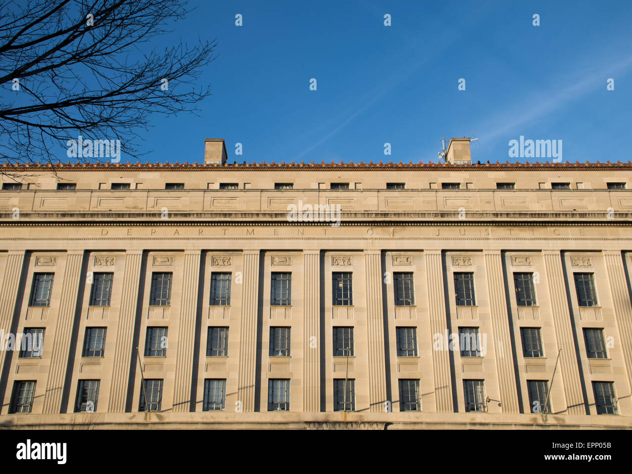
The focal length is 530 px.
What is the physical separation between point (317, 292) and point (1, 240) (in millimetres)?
19693

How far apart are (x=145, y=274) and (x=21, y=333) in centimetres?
750

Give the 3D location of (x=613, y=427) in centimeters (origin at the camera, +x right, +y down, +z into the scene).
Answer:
(1405, 896, 2498)

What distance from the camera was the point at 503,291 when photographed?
3156cm

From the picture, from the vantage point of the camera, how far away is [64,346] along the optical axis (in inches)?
1169

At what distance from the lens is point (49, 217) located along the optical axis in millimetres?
32556

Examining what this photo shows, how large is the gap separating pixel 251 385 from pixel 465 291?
45.2ft

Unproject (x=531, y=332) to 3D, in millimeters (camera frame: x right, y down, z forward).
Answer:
(12554, 5568, 30897)

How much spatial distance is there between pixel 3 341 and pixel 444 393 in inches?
977

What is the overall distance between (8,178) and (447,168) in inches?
1208

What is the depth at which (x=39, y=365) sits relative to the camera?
2937 centimetres

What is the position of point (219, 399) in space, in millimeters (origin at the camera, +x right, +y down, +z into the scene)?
(-5279, 8912, 28994)

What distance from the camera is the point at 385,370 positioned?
29.5 metres

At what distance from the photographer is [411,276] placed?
32.2 meters

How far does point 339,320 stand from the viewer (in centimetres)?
3083

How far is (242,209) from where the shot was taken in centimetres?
3339

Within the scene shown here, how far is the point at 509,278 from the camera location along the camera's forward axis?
1265 inches

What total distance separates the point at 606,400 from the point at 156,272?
88.0 ft
